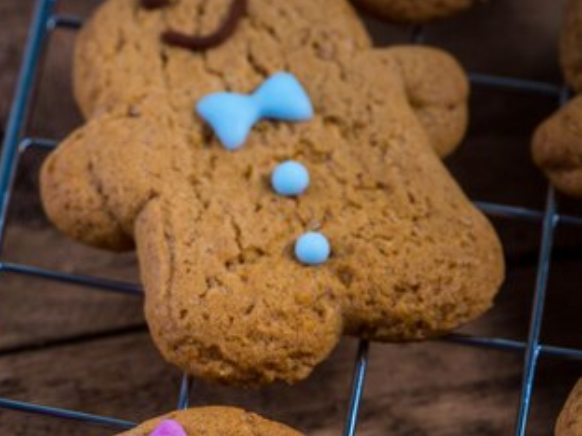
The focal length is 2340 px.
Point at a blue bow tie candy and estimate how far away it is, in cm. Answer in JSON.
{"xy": [254, 109], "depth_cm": 44.8}
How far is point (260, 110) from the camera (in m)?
0.449
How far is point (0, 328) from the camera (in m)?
0.478
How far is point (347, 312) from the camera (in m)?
0.435
